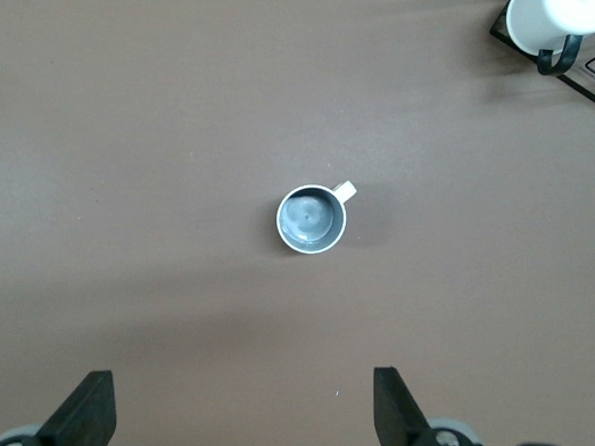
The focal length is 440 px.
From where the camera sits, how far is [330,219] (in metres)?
0.608

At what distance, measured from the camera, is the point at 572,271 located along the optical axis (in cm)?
63.0

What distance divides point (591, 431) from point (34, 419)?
801mm

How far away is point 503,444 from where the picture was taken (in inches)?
25.29

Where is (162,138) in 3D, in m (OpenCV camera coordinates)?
(-0.192, -0.120, 0.612)

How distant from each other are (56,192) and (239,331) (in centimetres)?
33.1

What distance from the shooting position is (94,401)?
131 mm

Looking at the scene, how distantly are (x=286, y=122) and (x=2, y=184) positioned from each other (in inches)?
16.53

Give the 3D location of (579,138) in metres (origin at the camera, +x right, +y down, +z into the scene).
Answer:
(0.388, -0.117, 0.620)

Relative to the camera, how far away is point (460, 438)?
107 millimetres

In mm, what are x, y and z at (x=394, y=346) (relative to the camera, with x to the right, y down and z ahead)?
(136, 175, 633)

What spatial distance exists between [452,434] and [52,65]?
0.687 m

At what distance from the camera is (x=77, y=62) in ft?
1.983

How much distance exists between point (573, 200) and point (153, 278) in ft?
1.967

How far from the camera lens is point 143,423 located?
63.3 centimetres

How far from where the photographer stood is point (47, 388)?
628mm

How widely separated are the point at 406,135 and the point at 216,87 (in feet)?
0.898

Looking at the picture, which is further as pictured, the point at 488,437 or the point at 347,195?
the point at 488,437

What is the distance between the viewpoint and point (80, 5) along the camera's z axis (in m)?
0.600
